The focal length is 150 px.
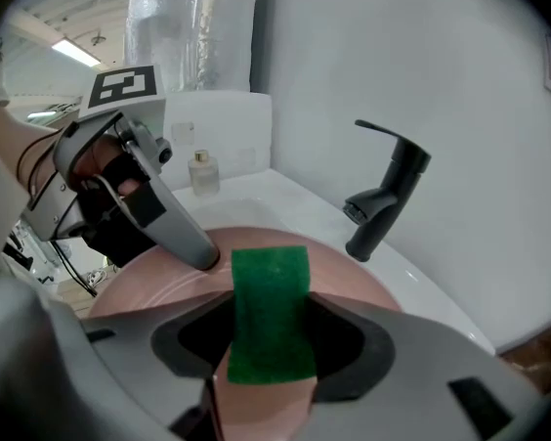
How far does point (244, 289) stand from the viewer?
9.2cm

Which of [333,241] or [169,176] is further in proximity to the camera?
[169,176]

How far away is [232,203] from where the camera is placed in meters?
0.337

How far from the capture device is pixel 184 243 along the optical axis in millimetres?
88

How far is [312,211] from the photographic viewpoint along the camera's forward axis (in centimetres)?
31.2

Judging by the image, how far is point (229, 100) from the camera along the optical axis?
1.039ft

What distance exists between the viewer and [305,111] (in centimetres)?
32.8

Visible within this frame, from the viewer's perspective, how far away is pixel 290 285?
96 mm

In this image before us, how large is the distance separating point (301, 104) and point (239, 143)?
20.1cm

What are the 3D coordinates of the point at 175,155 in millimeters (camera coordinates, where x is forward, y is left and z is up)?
(320, 260, 169)

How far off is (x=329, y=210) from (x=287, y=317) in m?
0.264

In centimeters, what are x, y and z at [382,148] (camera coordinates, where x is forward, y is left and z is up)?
(22.4, -19.8, 13.3)

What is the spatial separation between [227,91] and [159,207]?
1.345ft

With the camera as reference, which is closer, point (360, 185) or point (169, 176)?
point (360, 185)

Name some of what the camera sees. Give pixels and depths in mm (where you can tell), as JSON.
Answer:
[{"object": "plate", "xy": [139, 294]}, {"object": "scrubber", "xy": [267, 304], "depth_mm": 89}]

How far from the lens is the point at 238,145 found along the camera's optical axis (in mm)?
392

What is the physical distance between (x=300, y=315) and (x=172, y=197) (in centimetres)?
11.7

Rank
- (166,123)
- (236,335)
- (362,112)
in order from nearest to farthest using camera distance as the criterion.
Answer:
(236,335), (362,112), (166,123)
